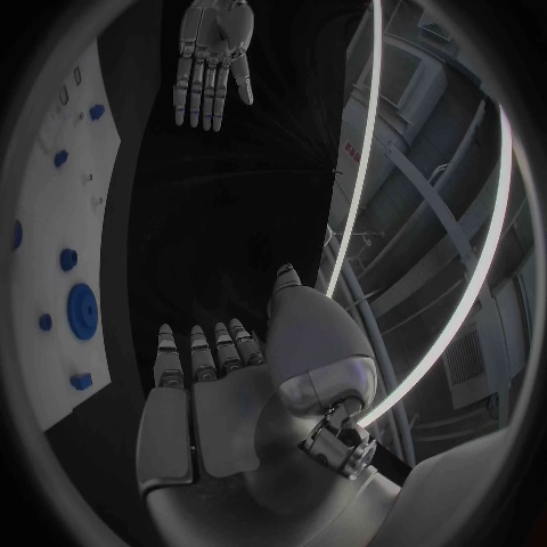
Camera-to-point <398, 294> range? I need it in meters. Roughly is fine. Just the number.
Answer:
1.5
